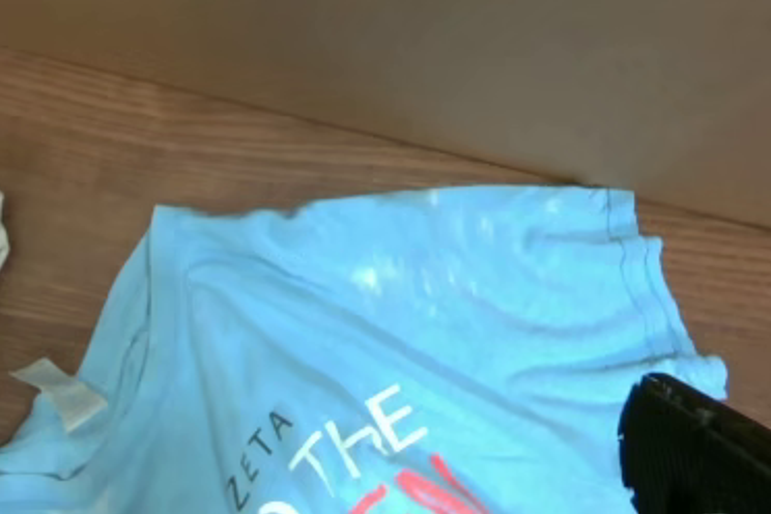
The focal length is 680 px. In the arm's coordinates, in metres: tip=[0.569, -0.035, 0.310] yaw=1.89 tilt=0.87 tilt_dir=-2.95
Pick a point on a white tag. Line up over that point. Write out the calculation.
White tag: at (73, 398)
Spot straight below the gripper: (219, 430)
Error right in the picture ≈ -0.082 m
Error up in the picture ≈ 0.016 m
Picture right, in the arm's axes = (cos(yaw), sin(yaw)) = (cos(1.89), sin(1.89)) = (-0.314, 0.949)
Picture up, in the arm's axes = (-sin(yaw), cos(yaw)) = (-0.949, -0.314)
Move = error right × picture right + error up × picture up = -0.082 × (-0.314, 0.949) + 0.016 × (-0.949, -0.314) = (0.011, -0.083) m
New position = tip + move = (0.569, -0.035) + (0.011, -0.083) = (0.580, -0.118) m
Length of the move = √(0.011² + (-0.083)²) = 0.084 m
Lined up already (within 0.02 m)? 0.084 ≥ 0.02, so no
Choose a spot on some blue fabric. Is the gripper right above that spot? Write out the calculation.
Blue fabric: at (369, 355)
Spot straight below the gripper: (219, 430)
Error right in the picture ≈ 0.087 m
Error up in the picture ≈ 0.044 m
Picture right, in the arm's axes = (cos(yaw), sin(yaw)) = (cos(1.89), sin(1.89)) = (-0.314, 0.949)
Picture up, in the arm's axes = (-sin(yaw), cos(yaw)) = (-0.949, -0.314)
Move = error right × picture right + error up × picture up = 0.087 × (-0.314, 0.949) + 0.044 × (-0.949, -0.314) = (-0.069, 0.069) m
New position = tip + move = (0.569, -0.035) + (-0.069, 0.069) = (0.500, 0.034) m
Length of the move = √((-0.069)² + 0.069²) = 0.098 m
Lined up (within 0.02 m)? 0.098 ≥ 0.02, so no
